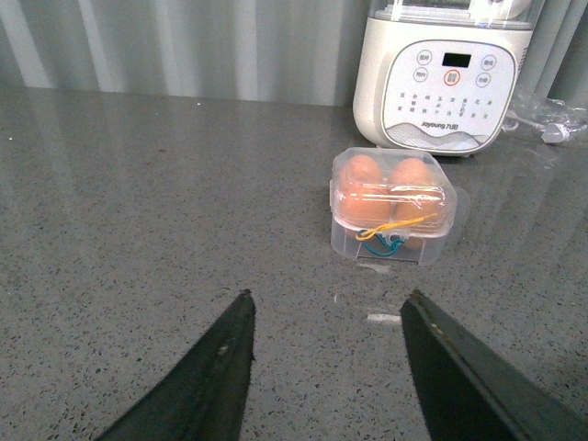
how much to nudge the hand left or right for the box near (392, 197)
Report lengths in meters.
Right by 0.071 m

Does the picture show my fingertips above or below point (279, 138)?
Below

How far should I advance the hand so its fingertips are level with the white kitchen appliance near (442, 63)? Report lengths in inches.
15.5 in

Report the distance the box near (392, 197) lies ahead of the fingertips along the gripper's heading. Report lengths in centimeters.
18.9 cm

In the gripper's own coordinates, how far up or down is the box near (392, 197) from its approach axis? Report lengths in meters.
Down by 0.058 m

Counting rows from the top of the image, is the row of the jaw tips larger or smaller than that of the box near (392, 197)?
Larger

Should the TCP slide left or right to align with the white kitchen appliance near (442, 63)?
Right

